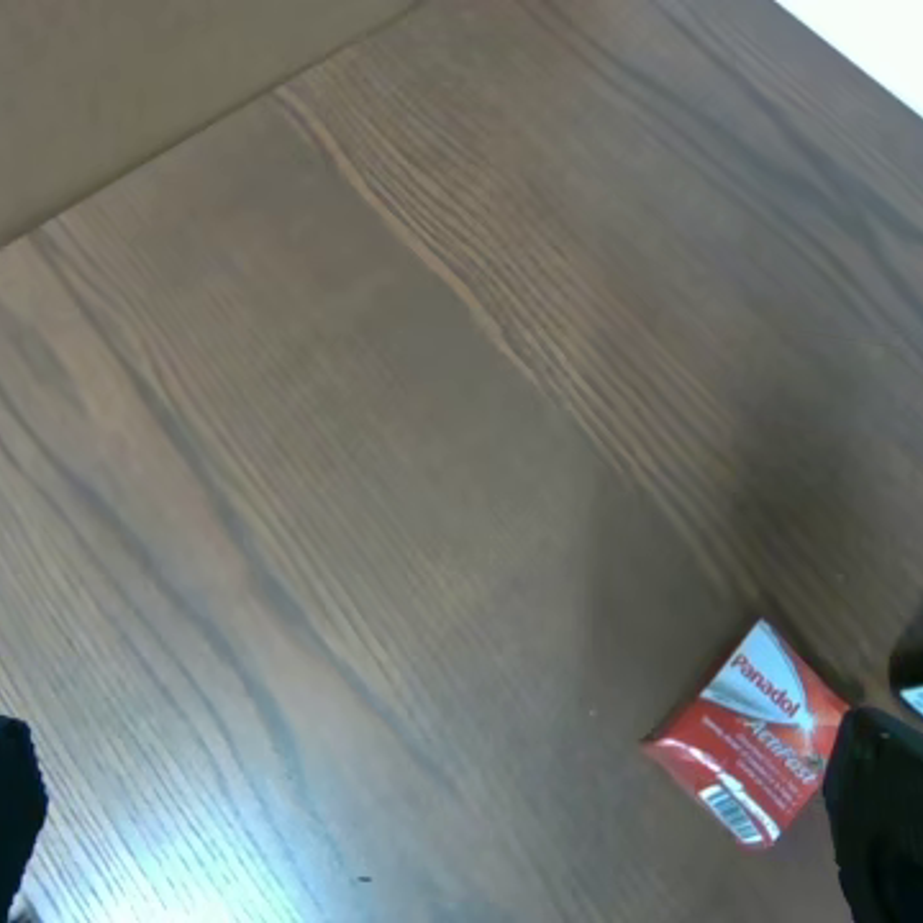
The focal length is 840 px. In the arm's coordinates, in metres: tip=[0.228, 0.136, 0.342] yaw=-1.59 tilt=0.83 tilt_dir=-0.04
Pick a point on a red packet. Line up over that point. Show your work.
Red packet: pixel (747, 744)
Where the gripper would land: (390, 781)
Offset right in the image ≈ 0.171 m
Offset up in the image ≈ 0.016 m
Image right, in the arm's axes = (cos(yaw), sin(yaw)) = (cos(-1.59), sin(-1.59)) = (-0.019, -1.000)
Image up, in the arm's axes = (-sin(yaw), cos(yaw)) = (1.000, -0.019)
Move = offset right · image right + offset up · image up = 0.171 · (-0.019, -1.000) + 0.016 · (1.000, -0.019) = (0.013, -0.171) m
New position = tip + move = (0.228, 0.136) + (0.013, -0.171) = (0.241, -0.035) m
Distance to move = √(0.013² + (-0.171)²) = 0.171 m
Lined up before the move (within 0.02 m)? 0.171 ≥ 0.02, so no
